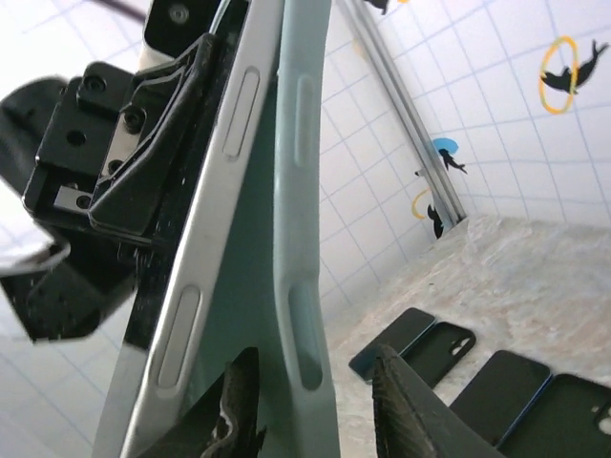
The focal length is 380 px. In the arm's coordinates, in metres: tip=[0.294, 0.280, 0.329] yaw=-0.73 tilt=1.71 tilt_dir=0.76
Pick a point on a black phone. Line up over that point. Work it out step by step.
Black phone: at (567, 422)
Spot straight below the gripper: (317, 365)
Gap right in the picture ≈ 0.101 m
Gap up in the picture ≈ 0.207 m (as if seen from straight overhead; perspective puts the point's pixel below the landing spot)
Picture right, in the arm's axes = (cos(yaw), sin(yaw)) = (cos(-0.73), sin(-0.73)) = (0.745, -0.667)
Picture up, in the arm's axes = (-sin(yaw), cos(yaw)) = (0.667, 0.745)
Move = gap right × picture right + gap up × picture up = 0.101 × (0.745, -0.667) + 0.207 × (0.667, 0.745) = (0.213, 0.087) m
Goal = tip + move = (0.294, 0.280) + (0.213, 0.087) = (0.507, 0.367) m
Length of the move = √(0.213² + 0.087²) = 0.230 m
Lined up before the move (within 0.02 m)? 0.230 ≥ 0.02, so no
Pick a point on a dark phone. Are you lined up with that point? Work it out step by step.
Dark phone: at (495, 400)
Spot straight below the gripper: (317, 365)
Gap right in the picture ≈ 0.054 m
Gap up in the picture ≈ 0.255 m (as if seen from straight overhead; perspective puts the point's pixel below the landing spot)
Picture right, in the arm's axes = (cos(yaw), sin(yaw)) = (cos(-0.73), sin(-0.73)) = (0.745, -0.667)
Picture up, in the arm's axes = (-sin(yaw), cos(yaw)) = (0.667, 0.745)
Move = gap right × picture right + gap up × picture up = 0.054 × (0.745, -0.667) + 0.255 × (0.667, 0.745) = (0.210, 0.154) m
Goal = tip + move = (0.294, 0.280) + (0.210, 0.154) = (0.504, 0.434) m
Length of the move = √(0.210² + 0.154²) = 0.260 m
Lined up (within 0.02 m)? 0.260 ≥ 0.02, so no
